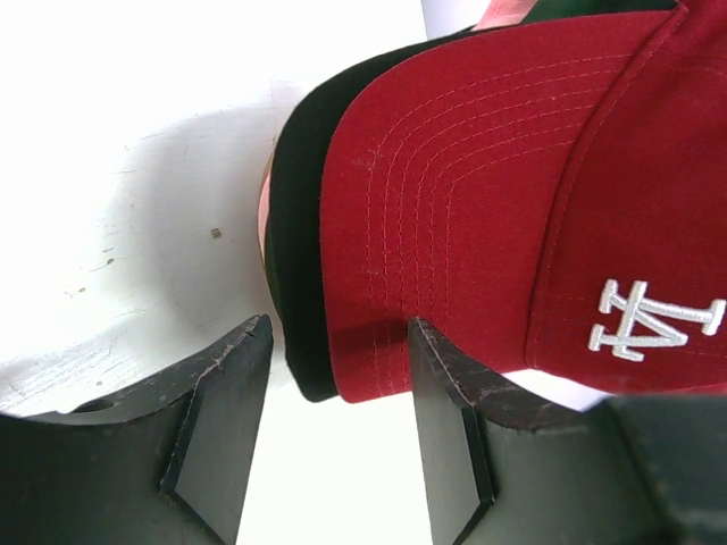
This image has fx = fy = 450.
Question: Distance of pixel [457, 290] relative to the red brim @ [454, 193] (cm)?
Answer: Approximately 3cm

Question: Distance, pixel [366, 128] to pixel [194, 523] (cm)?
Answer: Approximately 12cm

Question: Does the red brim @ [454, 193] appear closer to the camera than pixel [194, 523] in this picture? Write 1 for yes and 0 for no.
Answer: 0

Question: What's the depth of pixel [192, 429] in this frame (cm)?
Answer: Approximately 8cm

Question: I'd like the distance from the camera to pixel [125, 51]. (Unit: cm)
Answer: Approximately 18cm

